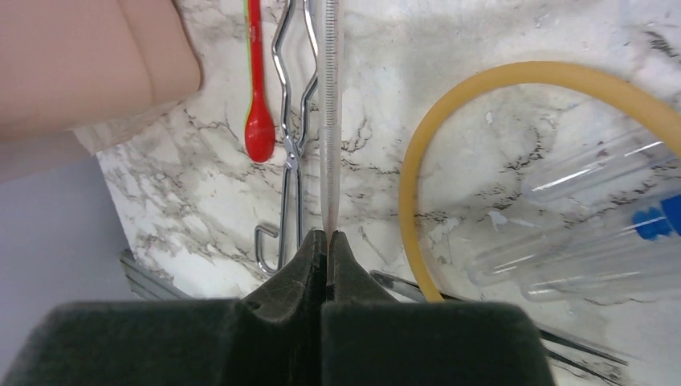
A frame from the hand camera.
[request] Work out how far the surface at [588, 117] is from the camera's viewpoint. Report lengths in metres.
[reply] Approximately 0.119 metres.
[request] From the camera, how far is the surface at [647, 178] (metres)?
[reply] Approximately 0.115 metres.
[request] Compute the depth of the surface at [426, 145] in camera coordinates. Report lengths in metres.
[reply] Approximately 0.158 metres.
